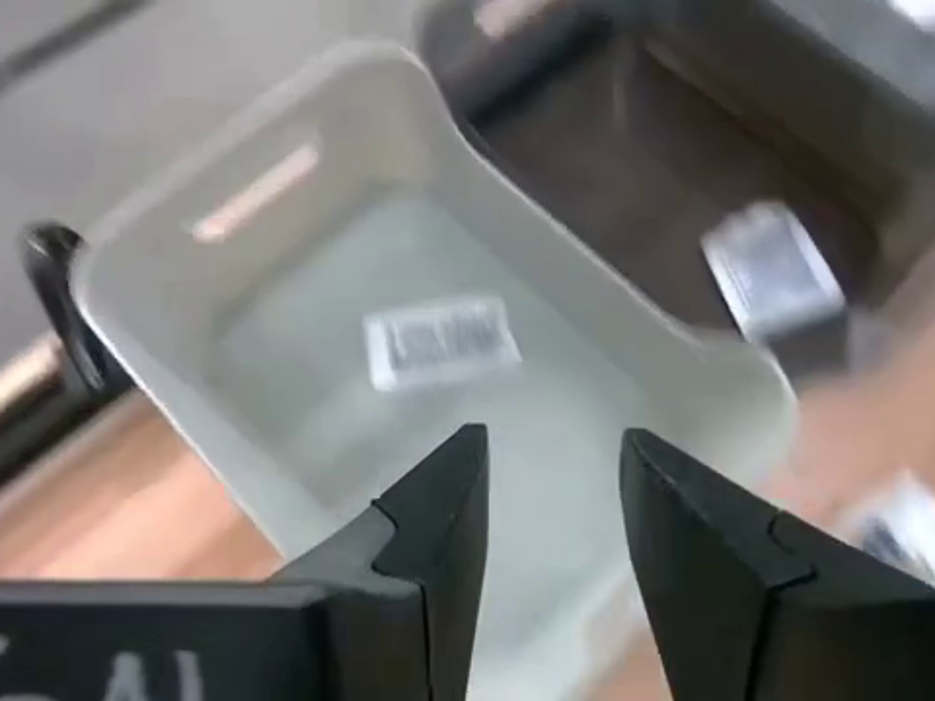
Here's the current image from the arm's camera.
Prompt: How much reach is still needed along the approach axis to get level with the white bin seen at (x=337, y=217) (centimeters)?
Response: I'd say 18.0 centimeters.

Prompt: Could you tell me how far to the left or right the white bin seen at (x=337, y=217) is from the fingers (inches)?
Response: I'd say 3.3 inches left.

